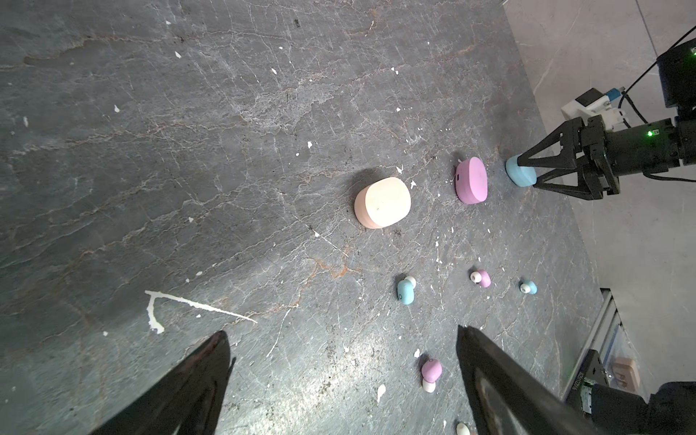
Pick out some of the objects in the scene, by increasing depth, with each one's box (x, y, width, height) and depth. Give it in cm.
beige rounded block: [355, 177, 56, 52], 22.6 cm
pink rounded block: [422, 359, 20, 24], 23.5 cm
pink rounded block: [455, 157, 33, 47], 31.6 cm

